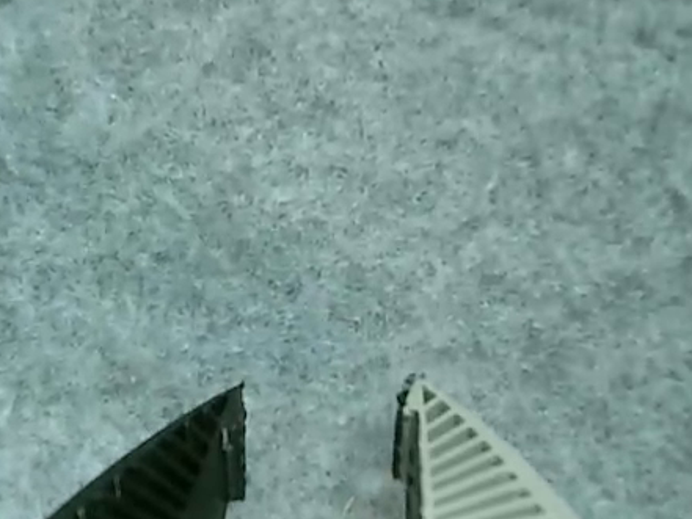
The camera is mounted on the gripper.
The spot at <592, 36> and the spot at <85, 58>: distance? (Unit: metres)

0.088 metres.

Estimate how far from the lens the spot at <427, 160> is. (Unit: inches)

5.0 inches.

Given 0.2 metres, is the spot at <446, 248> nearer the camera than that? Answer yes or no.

Yes.

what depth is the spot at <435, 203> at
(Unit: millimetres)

127 millimetres.

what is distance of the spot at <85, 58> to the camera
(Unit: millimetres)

125 millimetres.

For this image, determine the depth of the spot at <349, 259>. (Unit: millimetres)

127 millimetres.

